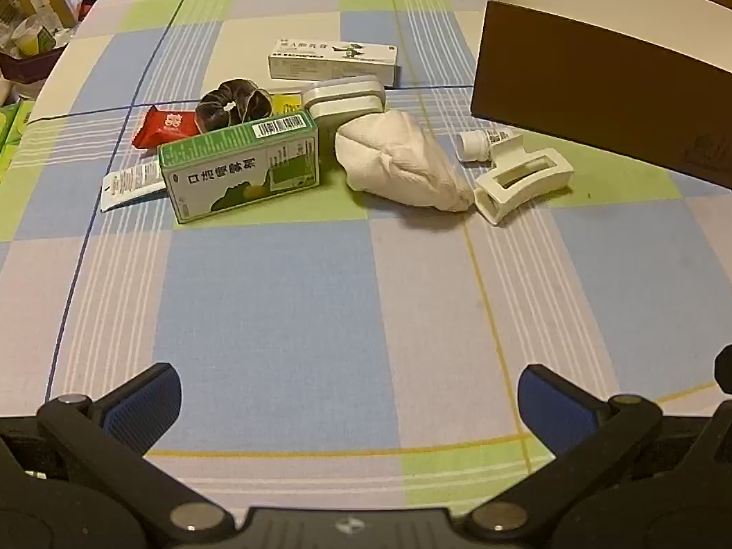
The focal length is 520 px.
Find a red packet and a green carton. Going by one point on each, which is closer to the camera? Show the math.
Red packet: at (161, 126), depth ~ 42.4 cm
Green carton: at (243, 170), depth ~ 36.6 cm
Compare the depths: 36.6 < 42.4
Answer: green carton
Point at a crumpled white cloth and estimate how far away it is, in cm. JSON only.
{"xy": [399, 159], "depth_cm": 33.7}
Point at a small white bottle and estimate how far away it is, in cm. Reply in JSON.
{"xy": [473, 143], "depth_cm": 41.0}
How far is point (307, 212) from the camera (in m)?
0.39
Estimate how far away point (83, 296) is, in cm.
33.7
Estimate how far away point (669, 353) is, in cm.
30.7
